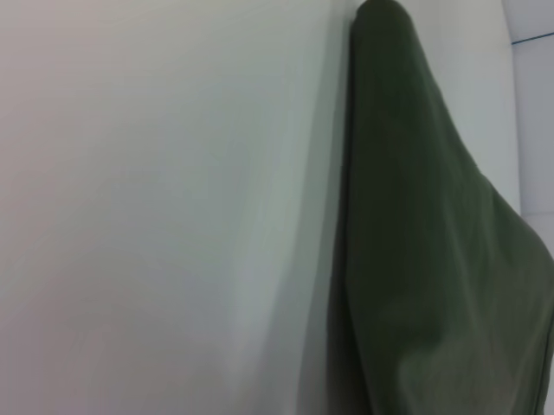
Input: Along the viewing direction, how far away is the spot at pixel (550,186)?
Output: 36.1 in
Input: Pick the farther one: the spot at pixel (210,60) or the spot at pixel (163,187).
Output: the spot at pixel (210,60)
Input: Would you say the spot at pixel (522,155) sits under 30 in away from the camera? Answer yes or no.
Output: no
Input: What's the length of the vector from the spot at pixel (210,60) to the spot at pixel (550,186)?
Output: 35.4 in
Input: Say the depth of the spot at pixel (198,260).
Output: 6.0 in
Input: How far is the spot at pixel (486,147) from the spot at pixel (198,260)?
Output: 23.0 in
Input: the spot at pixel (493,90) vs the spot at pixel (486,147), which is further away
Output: the spot at pixel (493,90)
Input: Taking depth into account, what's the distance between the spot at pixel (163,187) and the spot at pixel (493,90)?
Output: 28.5 in
